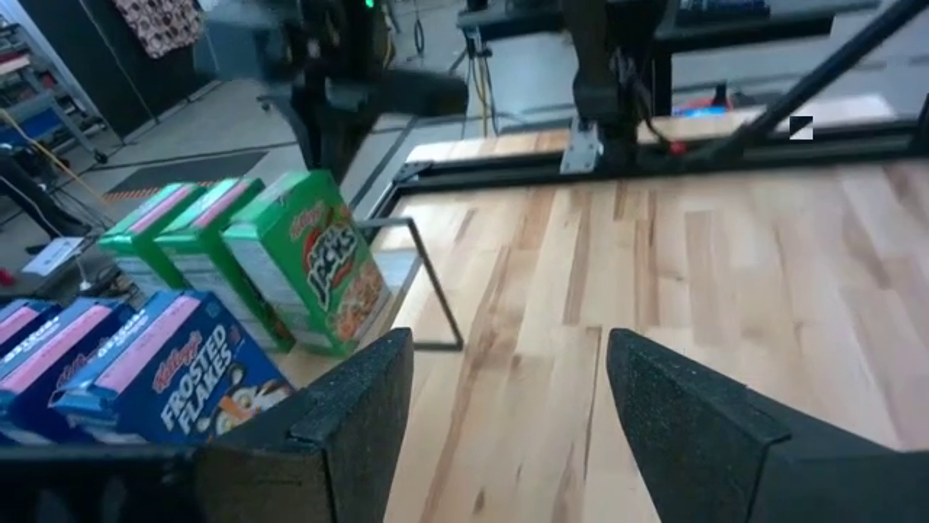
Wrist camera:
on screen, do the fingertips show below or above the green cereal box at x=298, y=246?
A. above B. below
B
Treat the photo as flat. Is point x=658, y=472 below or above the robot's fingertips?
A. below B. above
A
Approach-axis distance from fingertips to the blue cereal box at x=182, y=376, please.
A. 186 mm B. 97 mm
B
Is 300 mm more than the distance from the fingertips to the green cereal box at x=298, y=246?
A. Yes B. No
A
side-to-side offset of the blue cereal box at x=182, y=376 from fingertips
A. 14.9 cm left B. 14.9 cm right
A
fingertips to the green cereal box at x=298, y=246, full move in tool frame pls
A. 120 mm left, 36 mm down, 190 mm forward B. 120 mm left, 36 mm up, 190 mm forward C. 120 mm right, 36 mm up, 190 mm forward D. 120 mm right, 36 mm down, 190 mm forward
A
